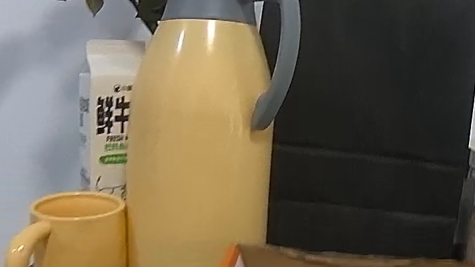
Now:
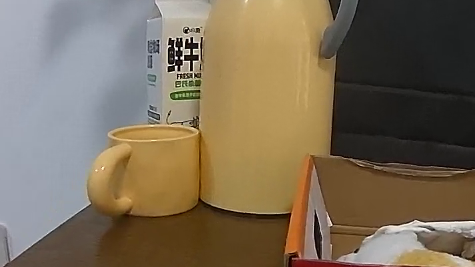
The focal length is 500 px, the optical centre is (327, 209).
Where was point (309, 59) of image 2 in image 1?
[240, 131]
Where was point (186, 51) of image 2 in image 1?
[116, 111]
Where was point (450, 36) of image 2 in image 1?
[403, 96]
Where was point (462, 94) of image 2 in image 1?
[414, 159]
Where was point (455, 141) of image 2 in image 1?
[406, 209]
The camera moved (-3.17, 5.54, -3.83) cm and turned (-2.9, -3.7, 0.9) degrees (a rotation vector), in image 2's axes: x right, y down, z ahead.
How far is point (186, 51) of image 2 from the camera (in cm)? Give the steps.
In image 1: (116, 111)
Lens distortion: too large to triangulate
Estimated depth ~ 53.1 cm
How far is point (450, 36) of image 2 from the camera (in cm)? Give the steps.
In image 1: (403, 96)
Lens distortion: too large to triangulate
Estimated depth ~ 57.8 cm
